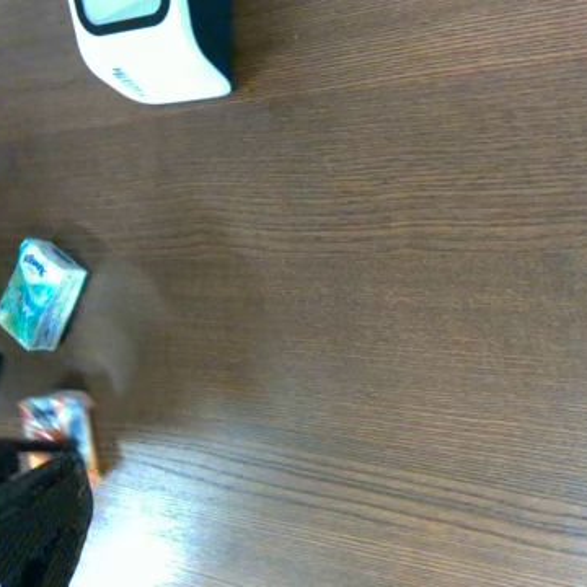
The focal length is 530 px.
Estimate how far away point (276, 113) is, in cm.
35.9
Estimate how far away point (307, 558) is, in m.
0.352
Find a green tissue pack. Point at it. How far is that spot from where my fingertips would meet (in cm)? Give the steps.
Where the fingertips would meet: pixel (341, 486), depth: about 9.5 cm
Green tissue pack: pixel (33, 312), depth: about 40.7 cm
Forward = object depth - fingertip depth = 40.7 - 9.5 = 31.2 cm
Right of the fingertips: about -23.9 cm
Down from the fingertips: about -1.9 cm
Straight-line distance = sqrt(forward^2 + right^2 + down^2) = sqrt(31.2^2 + (-23.9)^2 + (-1.9)^2) = 39.3 cm
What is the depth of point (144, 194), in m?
0.403
